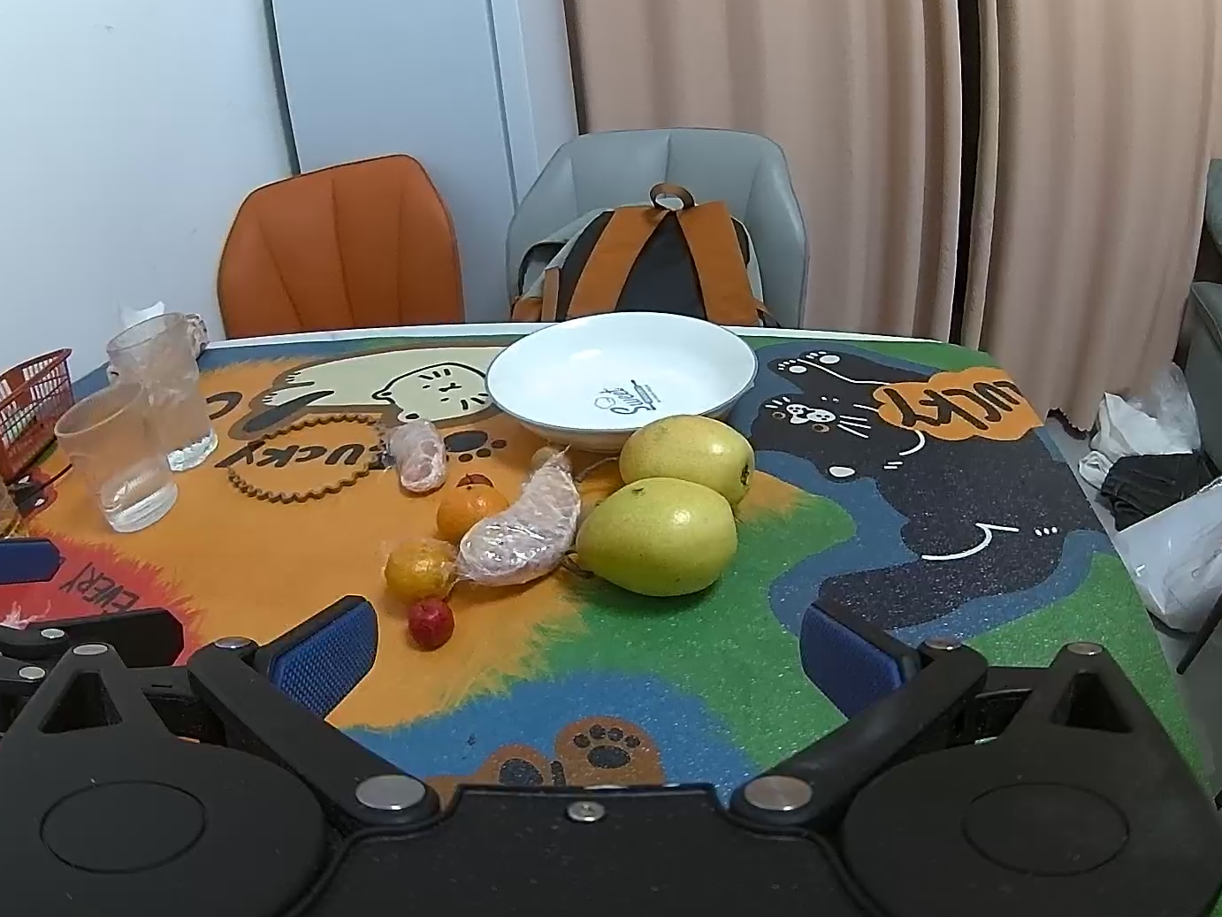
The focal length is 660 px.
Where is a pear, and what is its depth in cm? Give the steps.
Position in the image: (662, 537)
Edge pixels: (577, 536), (736, 536)
Size in pixels = 736 - 577 = 159 px
True size ≈ 8.3 cm
Depth = focal length * true size / size in pixels = 660 * 8.3 / 159 = 34.5 cm
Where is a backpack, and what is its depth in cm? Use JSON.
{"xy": [643, 257], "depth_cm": 91.2}
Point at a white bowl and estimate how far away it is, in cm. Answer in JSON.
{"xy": [584, 381], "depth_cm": 56.2}
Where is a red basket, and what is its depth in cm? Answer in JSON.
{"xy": [19, 408], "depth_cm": 56.4}
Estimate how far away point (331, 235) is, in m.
1.205
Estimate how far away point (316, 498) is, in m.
0.464
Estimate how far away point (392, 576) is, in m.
0.348
